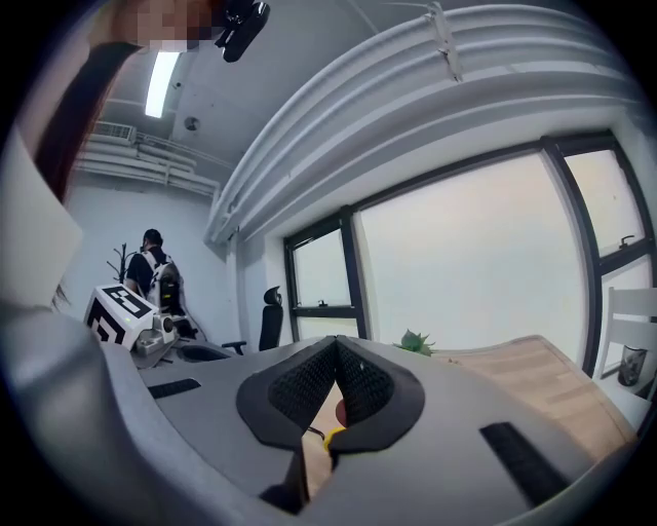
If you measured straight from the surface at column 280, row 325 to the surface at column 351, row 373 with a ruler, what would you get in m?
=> 1.25 m
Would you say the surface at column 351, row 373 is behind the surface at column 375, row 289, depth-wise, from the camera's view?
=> No
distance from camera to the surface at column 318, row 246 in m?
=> 1.55 m
